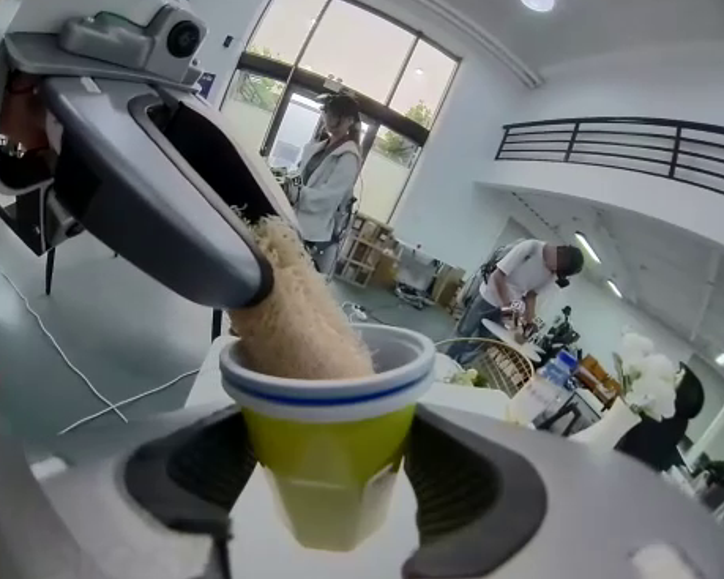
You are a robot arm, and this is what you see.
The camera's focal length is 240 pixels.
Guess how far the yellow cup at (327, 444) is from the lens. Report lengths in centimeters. 5.5 cm
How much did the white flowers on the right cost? Can't tell from the photo.
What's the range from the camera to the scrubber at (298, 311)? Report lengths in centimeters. 7.5 cm
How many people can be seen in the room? There are two people in view.
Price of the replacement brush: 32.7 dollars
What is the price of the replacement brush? 32.7 dollars
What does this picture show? A gripper holds a yellow and white cup while another gripper holds a bristly tan object at its rim, with two people working in a bright room behind.
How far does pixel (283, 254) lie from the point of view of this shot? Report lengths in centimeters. 7.8 cm
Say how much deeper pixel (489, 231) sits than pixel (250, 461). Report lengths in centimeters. 449.6 cm
